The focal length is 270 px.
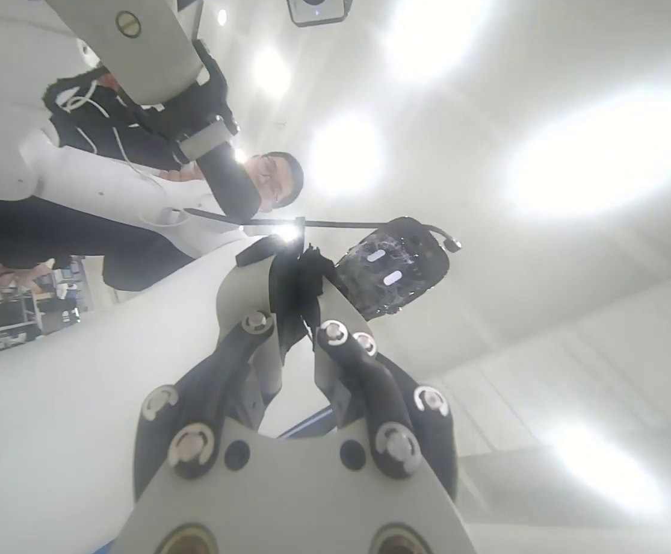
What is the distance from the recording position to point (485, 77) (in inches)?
143.25

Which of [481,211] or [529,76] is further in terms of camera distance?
[481,211]

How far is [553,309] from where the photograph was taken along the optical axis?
4.217 metres

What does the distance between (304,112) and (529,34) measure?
292.5 centimetres

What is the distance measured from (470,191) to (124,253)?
14.924ft

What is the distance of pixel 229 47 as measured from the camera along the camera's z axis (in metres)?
4.157

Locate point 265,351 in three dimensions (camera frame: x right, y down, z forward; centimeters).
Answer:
(-2.5, 2.5, 8.9)

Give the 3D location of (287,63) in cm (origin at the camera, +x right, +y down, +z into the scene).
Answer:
(-79.1, -342.8, 404.8)

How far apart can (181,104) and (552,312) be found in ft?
16.906

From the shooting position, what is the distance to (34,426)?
0.613 ft

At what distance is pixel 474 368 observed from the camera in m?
4.995

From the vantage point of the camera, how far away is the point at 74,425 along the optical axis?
0.199 m

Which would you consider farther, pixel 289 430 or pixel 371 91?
pixel 371 91

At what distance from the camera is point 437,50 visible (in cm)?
361.8

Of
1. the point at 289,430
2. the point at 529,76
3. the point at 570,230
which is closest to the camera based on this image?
the point at 289,430

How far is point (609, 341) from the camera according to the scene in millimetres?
3828

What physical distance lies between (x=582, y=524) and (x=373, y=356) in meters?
4.962

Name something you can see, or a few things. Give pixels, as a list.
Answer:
- thin black zip tie (352,226)
